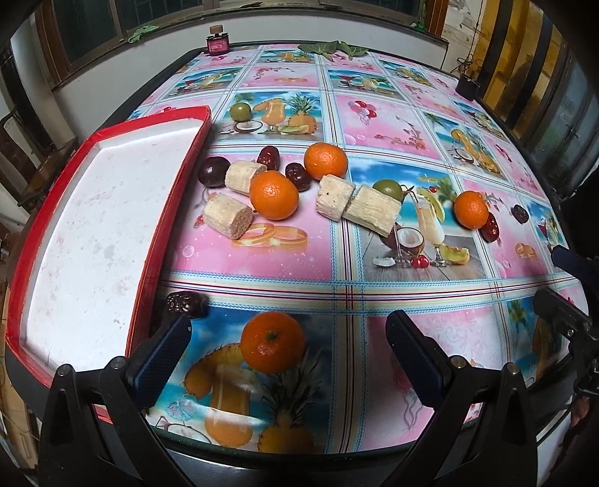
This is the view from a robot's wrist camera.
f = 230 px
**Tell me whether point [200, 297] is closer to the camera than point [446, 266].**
yes

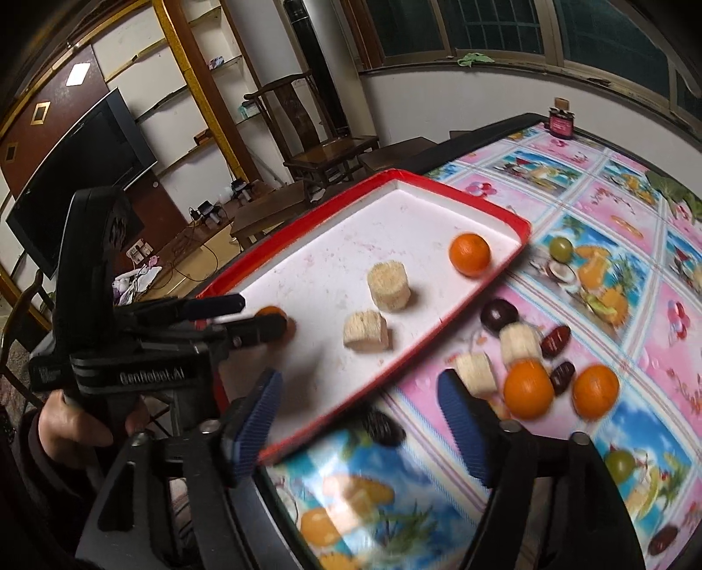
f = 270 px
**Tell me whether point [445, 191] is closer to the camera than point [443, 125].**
yes

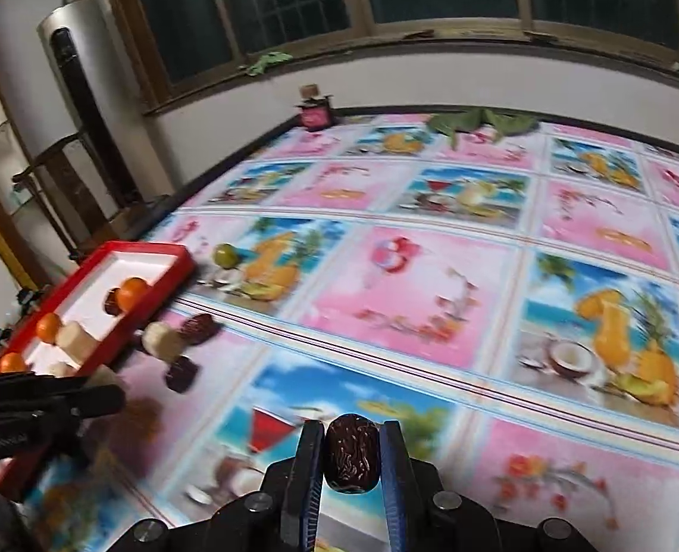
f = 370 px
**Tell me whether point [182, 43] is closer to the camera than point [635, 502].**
no

